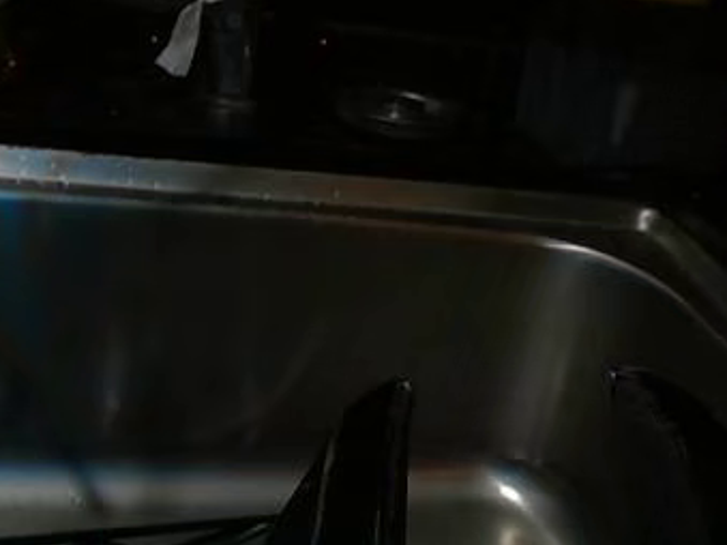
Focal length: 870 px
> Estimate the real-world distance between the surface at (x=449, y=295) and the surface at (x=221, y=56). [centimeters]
It's about 19.0 cm.
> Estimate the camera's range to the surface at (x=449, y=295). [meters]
Approximately 0.518 m.
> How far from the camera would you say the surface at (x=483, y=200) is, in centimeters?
Depth: 51.9 cm.
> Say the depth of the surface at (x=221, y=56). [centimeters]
Approximately 50.3 cm.
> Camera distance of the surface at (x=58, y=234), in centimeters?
It's 48.5 cm away.
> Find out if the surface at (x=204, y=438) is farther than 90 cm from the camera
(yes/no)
No
